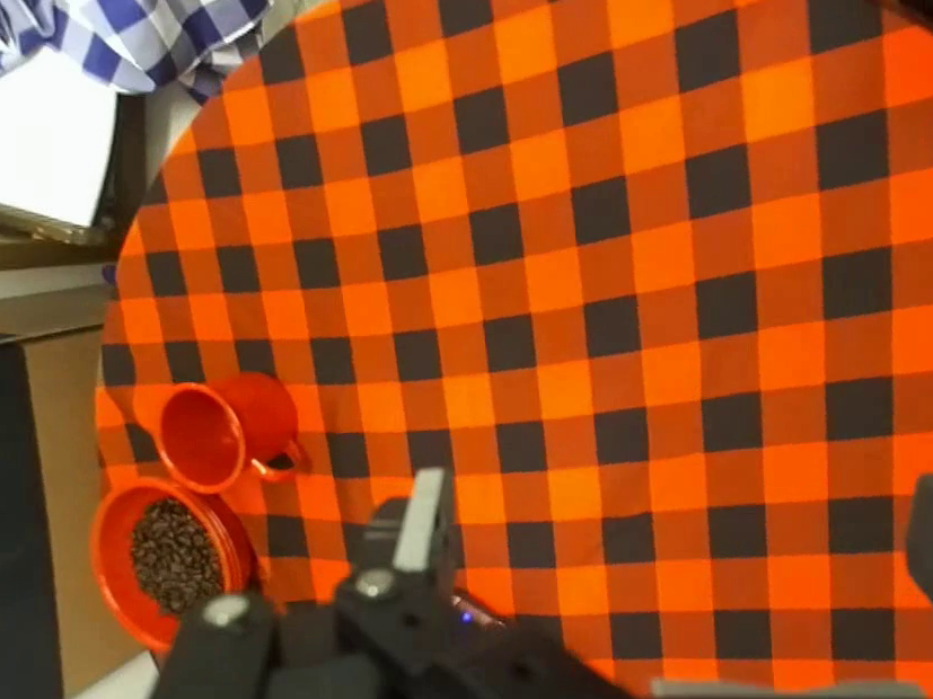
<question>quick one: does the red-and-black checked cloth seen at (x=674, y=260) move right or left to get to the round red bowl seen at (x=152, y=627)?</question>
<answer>left</answer>
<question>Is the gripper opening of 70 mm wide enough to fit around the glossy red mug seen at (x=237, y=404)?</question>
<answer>no</answer>
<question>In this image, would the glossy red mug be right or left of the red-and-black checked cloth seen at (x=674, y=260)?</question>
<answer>left</answer>
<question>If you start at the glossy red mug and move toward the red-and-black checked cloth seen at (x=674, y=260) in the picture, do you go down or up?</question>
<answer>up</answer>
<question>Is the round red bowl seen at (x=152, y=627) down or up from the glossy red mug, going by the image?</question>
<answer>down</answer>
